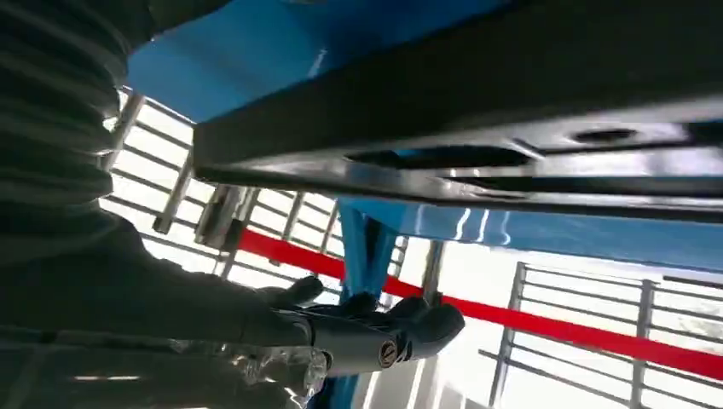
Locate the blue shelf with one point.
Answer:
(281, 43)

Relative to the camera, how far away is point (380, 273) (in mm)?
485

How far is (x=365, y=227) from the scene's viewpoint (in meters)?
0.468
